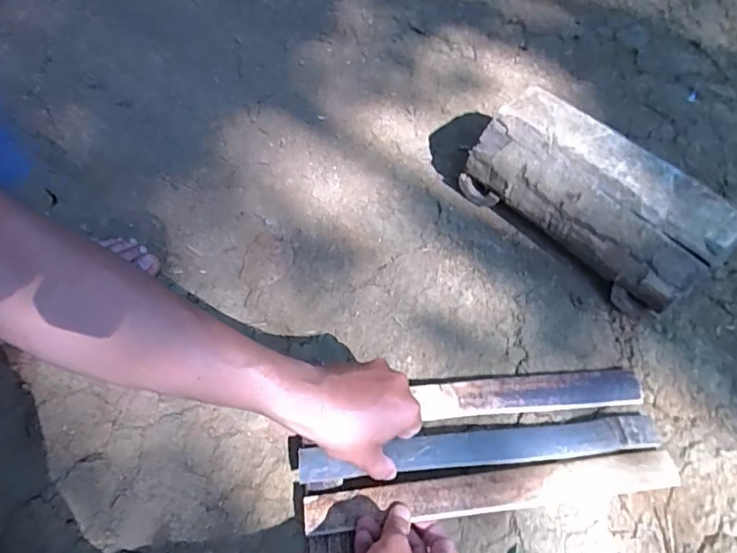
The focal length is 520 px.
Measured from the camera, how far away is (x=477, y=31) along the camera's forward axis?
909 millimetres

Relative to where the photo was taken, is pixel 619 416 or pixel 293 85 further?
pixel 293 85

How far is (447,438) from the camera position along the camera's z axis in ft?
1.667

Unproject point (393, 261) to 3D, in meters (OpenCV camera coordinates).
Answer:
(0.030, -0.018, 0.638)

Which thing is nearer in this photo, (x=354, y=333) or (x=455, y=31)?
(x=354, y=333)

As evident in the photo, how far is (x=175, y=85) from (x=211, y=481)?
2.104 ft

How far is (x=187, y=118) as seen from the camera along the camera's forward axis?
0.800 m

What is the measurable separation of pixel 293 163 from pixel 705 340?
56.2 cm

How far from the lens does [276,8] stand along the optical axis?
3.187ft

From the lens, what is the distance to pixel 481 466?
496mm

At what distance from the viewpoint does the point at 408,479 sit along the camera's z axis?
0.491m

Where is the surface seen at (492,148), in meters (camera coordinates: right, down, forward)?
(0.149, -0.154, 0.624)

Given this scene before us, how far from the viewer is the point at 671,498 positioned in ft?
1.639

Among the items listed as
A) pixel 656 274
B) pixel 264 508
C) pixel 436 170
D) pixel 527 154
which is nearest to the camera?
pixel 264 508

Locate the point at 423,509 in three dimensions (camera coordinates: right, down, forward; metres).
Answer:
(0.050, 0.210, 0.470)

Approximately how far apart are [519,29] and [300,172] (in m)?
0.494

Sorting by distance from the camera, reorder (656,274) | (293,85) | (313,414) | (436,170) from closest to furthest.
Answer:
(313,414)
(656,274)
(436,170)
(293,85)

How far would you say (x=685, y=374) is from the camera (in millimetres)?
560

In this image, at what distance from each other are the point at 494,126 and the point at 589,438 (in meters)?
0.357

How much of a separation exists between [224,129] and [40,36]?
45.0cm

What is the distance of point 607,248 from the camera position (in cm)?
57.3

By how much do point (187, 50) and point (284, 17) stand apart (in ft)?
0.622
